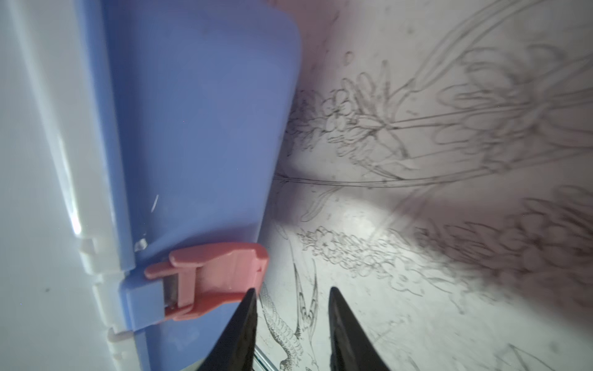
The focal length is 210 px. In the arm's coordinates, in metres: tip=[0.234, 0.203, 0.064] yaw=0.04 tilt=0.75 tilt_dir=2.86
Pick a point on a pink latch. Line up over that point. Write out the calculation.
Pink latch: pixel (217, 271)
Spot straight below the gripper: (351, 247)
Gap right in the picture ≈ -0.046 m
Gap up in the picture ≈ -0.001 m
Picture right, in the arm's axes = (cos(yaw), sin(yaw)) = (cos(0.04), sin(0.04)) = (0.999, 0.040)
Picture up, in the arm's axes = (-sin(yaw), cos(yaw)) = (-0.040, 0.999)
Move = gap right × picture right + gap up × picture up = -0.046 × (0.999, 0.040) + (-0.001) × (-0.040, 0.999) = (-0.046, -0.003) m
Target = tip + move = (0.234, 0.203) + (-0.046, -0.003) = (0.188, 0.200) m
Length of the move = √((-0.046)² + (-0.003)²) = 0.046 m
Lined up already (within 0.02 m)? 0.046 ≥ 0.02, so no
